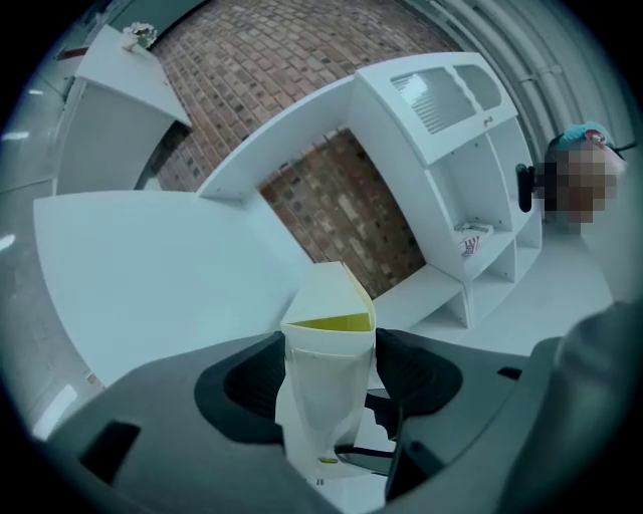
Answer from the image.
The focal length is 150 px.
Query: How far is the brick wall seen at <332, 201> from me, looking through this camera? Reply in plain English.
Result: Its depth is about 0.613 meters.
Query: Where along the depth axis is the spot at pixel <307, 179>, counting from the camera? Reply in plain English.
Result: Roughly 0.585 meters.
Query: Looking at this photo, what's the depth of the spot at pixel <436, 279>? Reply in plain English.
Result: 0.509 meters from the camera.
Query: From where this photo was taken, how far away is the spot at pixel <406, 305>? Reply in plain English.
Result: Its depth is about 0.519 meters.
